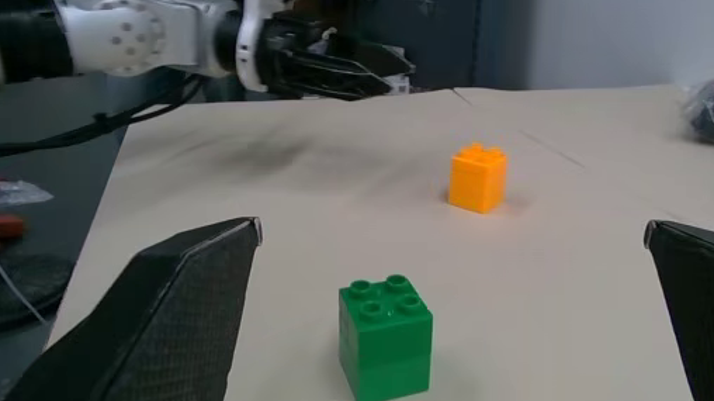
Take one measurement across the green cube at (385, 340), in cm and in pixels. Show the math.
True span ~ 4.9 cm
Endpoints: (385, 279), (385, 400)
Span in pixels = 400 - 279 = 121 px
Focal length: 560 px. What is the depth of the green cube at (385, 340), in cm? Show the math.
Depth = focal length * true span / span in pixels = 560 * 4.9 / 121 = 22.7 cm
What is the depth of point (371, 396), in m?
0.223
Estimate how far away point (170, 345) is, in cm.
6.7
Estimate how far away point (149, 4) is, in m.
0.385
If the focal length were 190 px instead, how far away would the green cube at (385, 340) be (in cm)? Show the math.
Depth = focal length * true span / span in pixels = 190 * 4.9 / 121 = 7.7 cm
